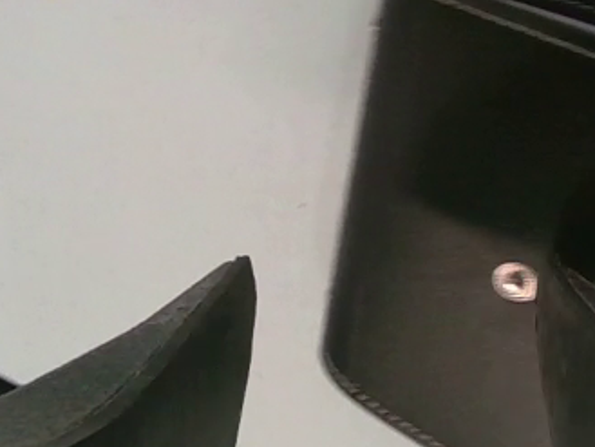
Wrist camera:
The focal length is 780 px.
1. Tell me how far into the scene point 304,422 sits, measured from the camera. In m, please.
About 0.250 meters
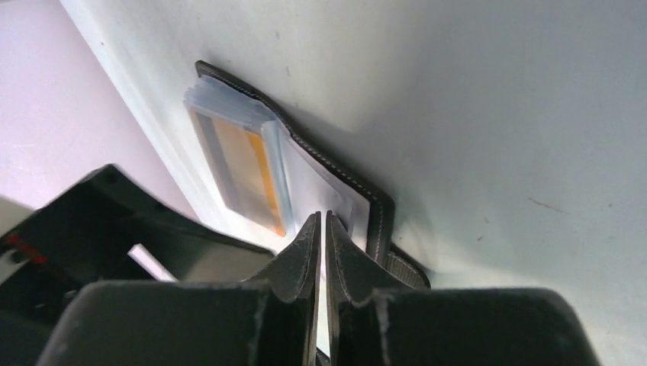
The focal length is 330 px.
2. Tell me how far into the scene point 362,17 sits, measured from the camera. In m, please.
About 0.094 meters
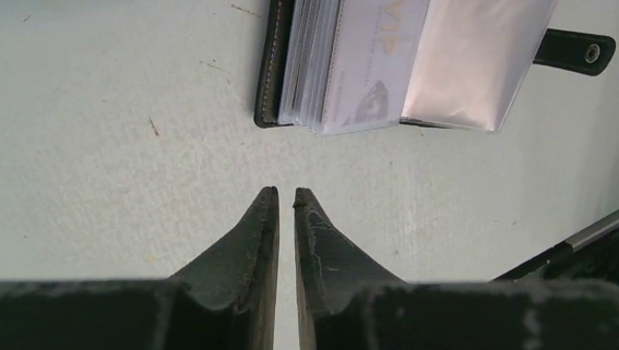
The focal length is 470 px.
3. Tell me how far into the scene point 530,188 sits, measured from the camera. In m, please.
About 0.375 meters
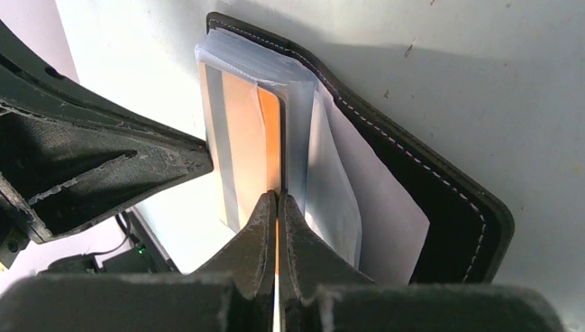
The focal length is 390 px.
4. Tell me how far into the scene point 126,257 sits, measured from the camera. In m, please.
About 0.528 meters
